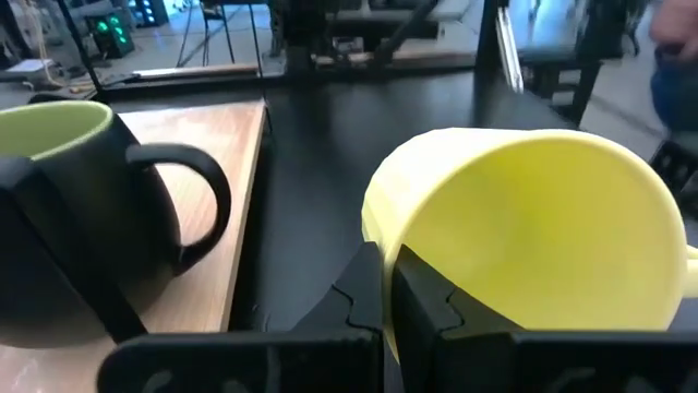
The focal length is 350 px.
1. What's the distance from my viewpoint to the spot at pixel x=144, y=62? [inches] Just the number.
129.1
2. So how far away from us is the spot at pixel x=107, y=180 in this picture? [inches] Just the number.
6.0
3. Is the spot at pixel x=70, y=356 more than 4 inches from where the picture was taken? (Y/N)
Y.
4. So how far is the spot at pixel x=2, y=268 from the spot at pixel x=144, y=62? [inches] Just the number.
151.9
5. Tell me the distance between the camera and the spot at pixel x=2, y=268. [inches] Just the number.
5.3
